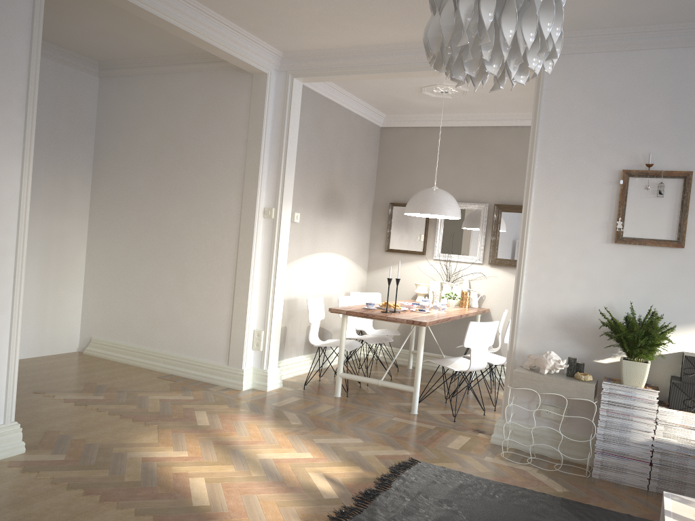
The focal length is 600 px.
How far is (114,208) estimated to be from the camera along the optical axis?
5.70m

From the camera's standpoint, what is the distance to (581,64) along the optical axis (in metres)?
3.96

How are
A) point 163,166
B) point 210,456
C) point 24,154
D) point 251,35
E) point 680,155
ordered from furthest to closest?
point 163,166
point 251,35
point 680,155
point 210,456
point 24,154

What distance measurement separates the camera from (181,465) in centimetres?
326

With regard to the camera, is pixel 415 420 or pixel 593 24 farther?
pixel 415 420

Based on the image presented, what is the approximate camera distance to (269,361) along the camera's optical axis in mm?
5064

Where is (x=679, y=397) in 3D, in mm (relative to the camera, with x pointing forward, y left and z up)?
(3471, -1912, -738)

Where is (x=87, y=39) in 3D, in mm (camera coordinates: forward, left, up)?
(5022, 2166, 1923)

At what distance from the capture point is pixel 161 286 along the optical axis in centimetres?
543

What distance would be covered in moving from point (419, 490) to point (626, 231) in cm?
208

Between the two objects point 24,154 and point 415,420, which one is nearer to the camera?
point 24,154

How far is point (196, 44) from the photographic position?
170 inches

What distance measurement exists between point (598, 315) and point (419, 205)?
79.0 inches

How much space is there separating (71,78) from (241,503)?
4428 millimetres

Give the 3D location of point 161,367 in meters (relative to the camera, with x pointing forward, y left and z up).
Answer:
(5.37, 1.66, -0.87)

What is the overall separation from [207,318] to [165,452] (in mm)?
1876

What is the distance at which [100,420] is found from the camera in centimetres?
390

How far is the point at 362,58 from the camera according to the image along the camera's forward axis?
4.63 m

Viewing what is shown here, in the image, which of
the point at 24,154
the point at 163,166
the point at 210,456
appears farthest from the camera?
the point at 163,166

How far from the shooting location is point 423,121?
6644mm

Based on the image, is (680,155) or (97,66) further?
(97,66)

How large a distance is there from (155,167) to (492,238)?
3.42 m

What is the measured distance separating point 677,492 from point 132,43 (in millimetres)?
5098
